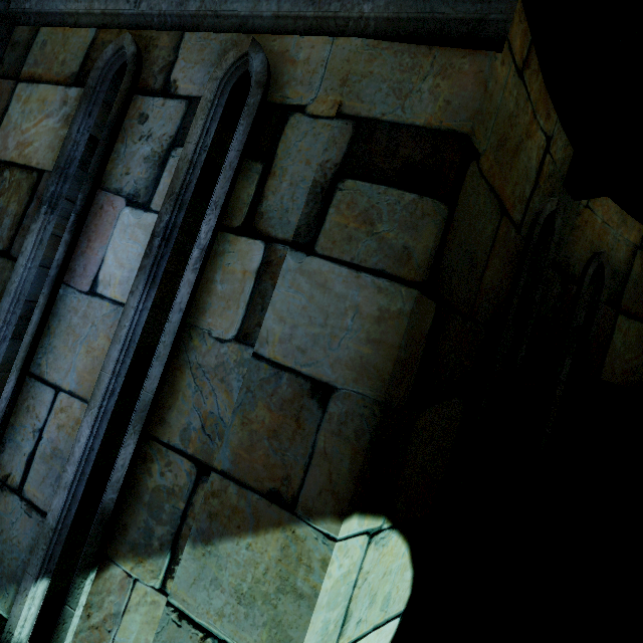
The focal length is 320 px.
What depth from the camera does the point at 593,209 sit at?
2631 mm

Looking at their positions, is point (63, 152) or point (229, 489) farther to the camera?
point (63, 152)

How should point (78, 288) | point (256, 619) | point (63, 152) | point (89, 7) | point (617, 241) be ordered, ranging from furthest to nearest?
point (617, 241), point (89, 7), point (63, 152), point (78, 288), point (256, 619)

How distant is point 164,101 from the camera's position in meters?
2.00

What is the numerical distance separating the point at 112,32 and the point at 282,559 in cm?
340

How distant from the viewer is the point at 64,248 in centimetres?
198

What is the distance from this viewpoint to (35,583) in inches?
67.3

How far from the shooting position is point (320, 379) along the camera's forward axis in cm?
150

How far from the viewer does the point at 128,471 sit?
5.44ft

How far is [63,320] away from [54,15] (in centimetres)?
234

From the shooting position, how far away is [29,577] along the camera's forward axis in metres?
1.71

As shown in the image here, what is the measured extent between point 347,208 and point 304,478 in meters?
1.29

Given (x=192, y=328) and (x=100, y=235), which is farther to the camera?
(x=100, y=235)

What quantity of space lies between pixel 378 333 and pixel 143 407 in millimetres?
1267

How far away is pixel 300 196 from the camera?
165cm

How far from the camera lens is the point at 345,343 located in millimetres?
1500

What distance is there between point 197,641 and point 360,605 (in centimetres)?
78

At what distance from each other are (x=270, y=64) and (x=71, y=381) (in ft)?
7.06

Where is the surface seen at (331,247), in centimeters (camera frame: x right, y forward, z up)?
(5, 158, 36)

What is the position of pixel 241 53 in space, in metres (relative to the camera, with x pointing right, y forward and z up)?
(-0.45, 1.83, 1.52)

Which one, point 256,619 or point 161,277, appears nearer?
point 256,619

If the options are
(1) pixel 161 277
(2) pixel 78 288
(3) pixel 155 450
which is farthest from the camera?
(2) pixel 78 288

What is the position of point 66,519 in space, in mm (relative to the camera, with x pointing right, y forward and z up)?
(-1385, 1748, -1079)
